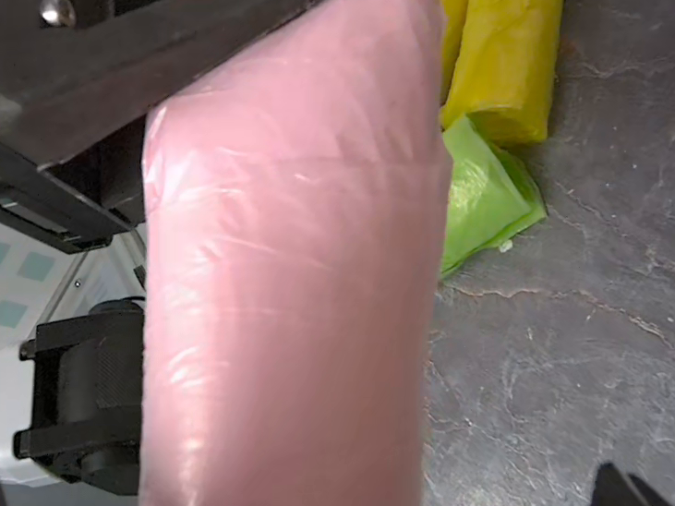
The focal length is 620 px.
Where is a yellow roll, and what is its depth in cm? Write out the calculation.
Pixel: (501, 87)
Endpoints: (467, 9), (560, 21)
Apparent size = √((560 − 467)² + (21 − 9)²) = 94 px
Actual size ≈ 4.9 cm
Depth = focal length × actual size / apparent size = 620 × 4.9 / 94 = 32.3 cm
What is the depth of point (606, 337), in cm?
29.0
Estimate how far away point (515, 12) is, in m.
0.331
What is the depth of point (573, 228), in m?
0.317
